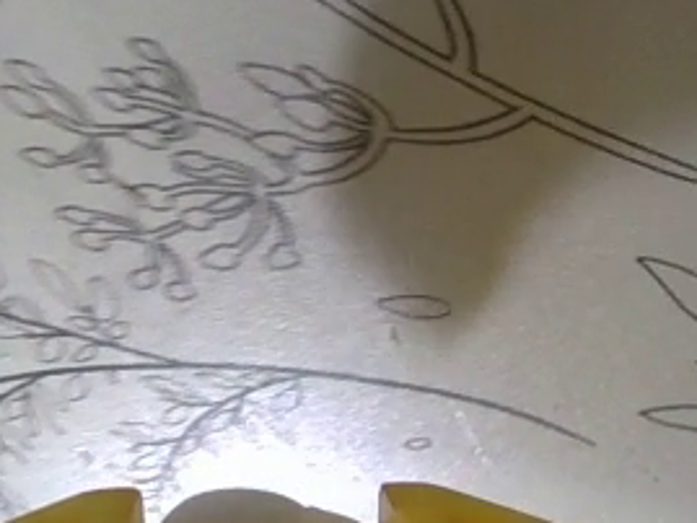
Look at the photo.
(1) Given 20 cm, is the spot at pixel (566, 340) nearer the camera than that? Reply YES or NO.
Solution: YES
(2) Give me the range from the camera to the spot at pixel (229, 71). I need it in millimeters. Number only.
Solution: 85
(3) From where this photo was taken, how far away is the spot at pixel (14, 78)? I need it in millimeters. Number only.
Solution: 92
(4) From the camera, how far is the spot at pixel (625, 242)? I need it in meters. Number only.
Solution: 0.084
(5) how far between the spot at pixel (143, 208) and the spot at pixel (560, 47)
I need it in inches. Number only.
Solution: 1.7
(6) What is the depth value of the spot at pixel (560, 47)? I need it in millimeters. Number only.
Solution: 75
